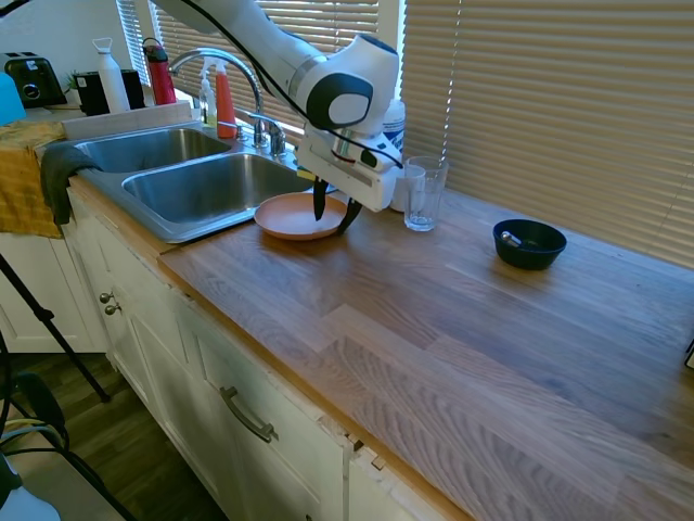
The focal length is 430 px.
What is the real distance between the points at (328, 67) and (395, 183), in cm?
22.7
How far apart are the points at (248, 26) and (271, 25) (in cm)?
4.2
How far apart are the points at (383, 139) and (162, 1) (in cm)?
39.1
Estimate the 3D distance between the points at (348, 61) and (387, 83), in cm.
7.5
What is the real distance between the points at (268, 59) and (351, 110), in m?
0.14
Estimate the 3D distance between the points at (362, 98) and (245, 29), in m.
0.18
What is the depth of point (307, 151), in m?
0.79
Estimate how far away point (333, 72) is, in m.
0.58
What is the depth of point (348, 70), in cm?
59.3
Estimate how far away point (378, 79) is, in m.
0.63
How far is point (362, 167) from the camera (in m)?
0.71
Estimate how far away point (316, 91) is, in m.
0.58
